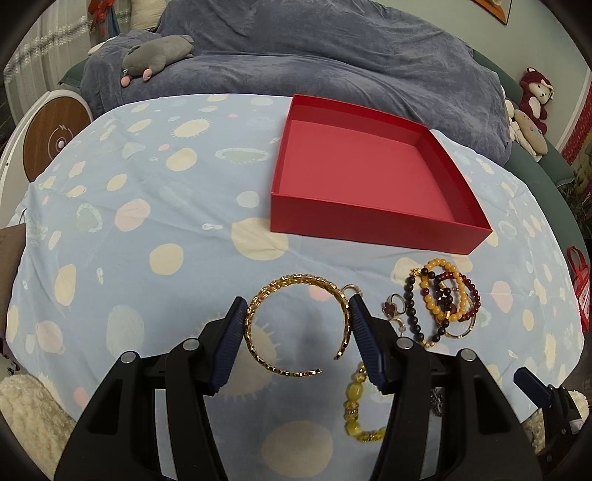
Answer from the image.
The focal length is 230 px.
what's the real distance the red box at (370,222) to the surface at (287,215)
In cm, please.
7.1 centimetres
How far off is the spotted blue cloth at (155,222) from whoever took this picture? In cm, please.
20.0 centimetres
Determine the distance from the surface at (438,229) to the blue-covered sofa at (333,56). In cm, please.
116.1 centimetres
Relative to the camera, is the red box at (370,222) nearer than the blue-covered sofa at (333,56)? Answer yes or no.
yes
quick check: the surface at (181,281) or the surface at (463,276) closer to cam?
the surface at (181,281)
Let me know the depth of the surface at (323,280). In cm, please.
12.8 centimetres
